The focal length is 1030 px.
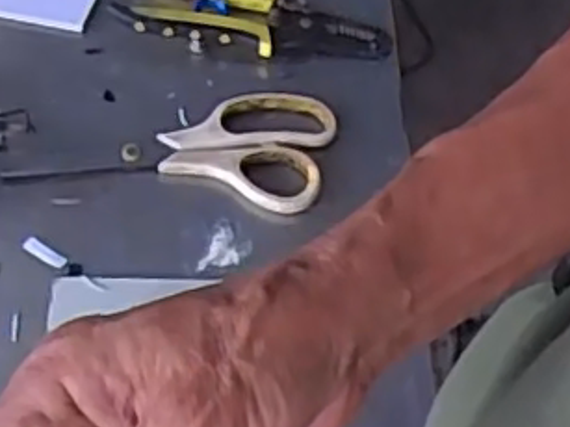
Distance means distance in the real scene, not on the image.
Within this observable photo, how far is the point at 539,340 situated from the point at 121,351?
0.170 meters

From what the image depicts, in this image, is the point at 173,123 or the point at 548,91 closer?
the point at 548,91

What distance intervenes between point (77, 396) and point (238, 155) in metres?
0.319

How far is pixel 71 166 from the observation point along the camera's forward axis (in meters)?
0.591

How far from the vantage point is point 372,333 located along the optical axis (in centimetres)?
31.7

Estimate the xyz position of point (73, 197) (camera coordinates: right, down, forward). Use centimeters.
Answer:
(-11.8, -0.9, 58.1)

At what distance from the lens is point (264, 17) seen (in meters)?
0.652

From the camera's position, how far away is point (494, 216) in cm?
33.9

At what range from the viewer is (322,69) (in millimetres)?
642

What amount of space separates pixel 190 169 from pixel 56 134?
3.23 inches

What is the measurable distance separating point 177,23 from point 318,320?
36.7 centimetres

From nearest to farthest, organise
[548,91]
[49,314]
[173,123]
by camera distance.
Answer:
[548,91] < [49,314] < [173,123]

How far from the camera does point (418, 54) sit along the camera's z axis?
64.53 inches

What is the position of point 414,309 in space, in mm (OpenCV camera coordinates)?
(41, 29, 327)

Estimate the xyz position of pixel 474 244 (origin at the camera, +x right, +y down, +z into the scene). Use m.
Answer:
(0.061, 0.009, 0.335)

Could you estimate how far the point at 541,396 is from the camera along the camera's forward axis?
0.332 meters

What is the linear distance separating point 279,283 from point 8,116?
13.72 inches

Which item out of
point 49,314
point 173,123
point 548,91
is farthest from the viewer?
point 173,123

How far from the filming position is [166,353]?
28.7cm

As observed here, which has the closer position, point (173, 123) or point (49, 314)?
point (49, 314)

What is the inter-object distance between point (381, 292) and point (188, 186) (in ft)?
0.971

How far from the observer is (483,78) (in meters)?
1.649
